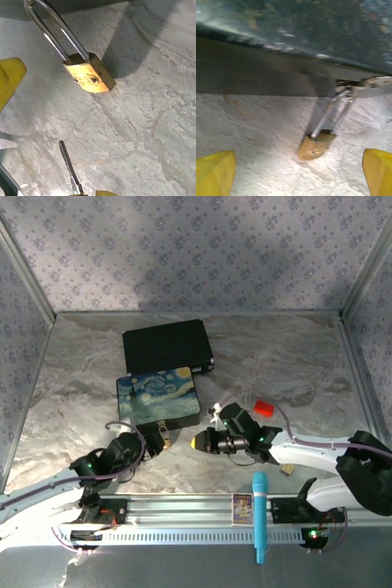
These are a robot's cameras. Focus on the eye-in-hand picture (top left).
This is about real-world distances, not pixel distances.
(1) How far do you reckon the spot at pixel <4, 148> is from the spot at pixel <6, 132>?
Solution: Roughly 2.1 cm
(2) If I'm looking through this camera, how far away is the spot at pixel <4, 148>?
Solution: Roughly 32.1 cm
(3) Depth of the spot at pixel <104, 20> from the viewer?
Solution: Roughly 19.0 cm
